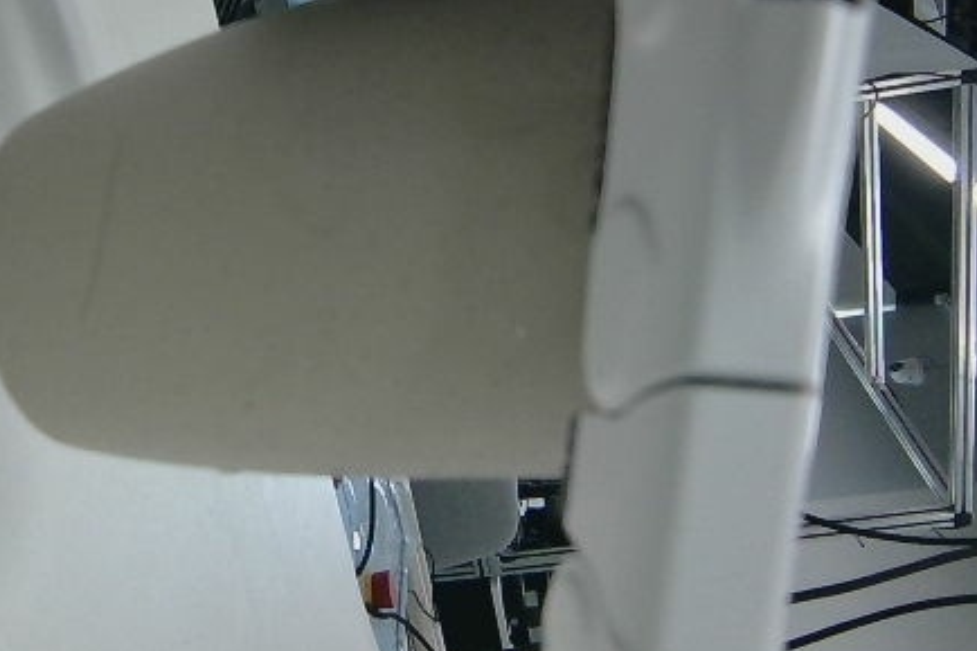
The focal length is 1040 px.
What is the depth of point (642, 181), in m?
0.082
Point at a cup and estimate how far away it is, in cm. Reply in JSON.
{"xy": [287, 291], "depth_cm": 11.7}
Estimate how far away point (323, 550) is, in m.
0.498
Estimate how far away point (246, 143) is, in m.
0.121
